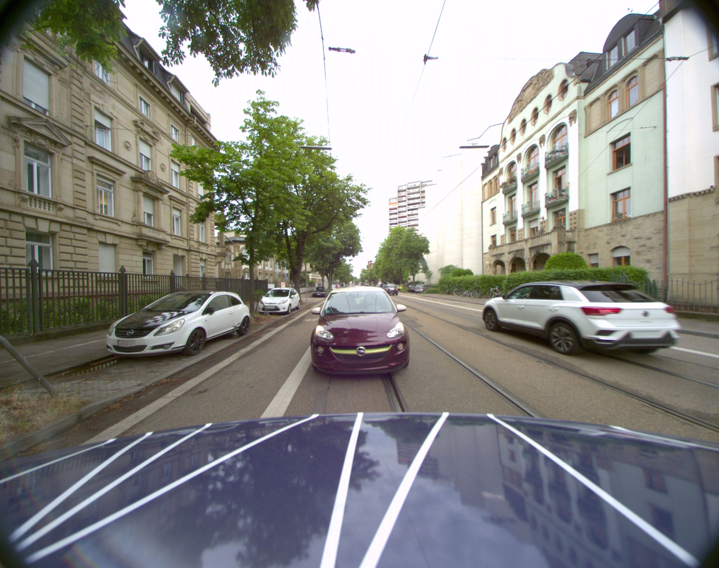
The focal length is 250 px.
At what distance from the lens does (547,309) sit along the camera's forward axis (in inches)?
219

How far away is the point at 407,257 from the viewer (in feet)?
158

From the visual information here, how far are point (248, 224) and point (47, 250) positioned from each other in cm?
1044

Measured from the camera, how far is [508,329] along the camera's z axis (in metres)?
6.79

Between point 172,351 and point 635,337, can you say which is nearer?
point 635,337

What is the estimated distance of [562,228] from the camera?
62.6ft

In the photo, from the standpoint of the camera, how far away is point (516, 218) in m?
26.1

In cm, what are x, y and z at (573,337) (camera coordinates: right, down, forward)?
(408, 97, 484)

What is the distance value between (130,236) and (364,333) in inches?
770

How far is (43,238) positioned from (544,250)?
31.2m

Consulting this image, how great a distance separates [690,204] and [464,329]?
15.1 metres

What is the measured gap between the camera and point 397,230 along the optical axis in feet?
201

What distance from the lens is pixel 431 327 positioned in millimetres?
9124

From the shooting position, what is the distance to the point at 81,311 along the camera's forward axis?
8.33m

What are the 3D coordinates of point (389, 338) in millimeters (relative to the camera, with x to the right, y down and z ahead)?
(457, 827, 4042)

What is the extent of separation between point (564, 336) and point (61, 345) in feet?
40.9

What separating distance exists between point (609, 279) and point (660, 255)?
385cm

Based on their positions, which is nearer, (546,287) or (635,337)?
(635,337)

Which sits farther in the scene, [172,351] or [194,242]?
[194,242]

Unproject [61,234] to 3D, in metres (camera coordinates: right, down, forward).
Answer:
(-14.56, -2.53, 12.29)

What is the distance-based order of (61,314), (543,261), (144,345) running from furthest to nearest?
(543,261) → (61,314) → (144,345)

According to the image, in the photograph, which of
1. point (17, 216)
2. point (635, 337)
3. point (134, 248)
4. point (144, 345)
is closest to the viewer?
point (635, 337)

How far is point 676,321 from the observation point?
3.54 meters
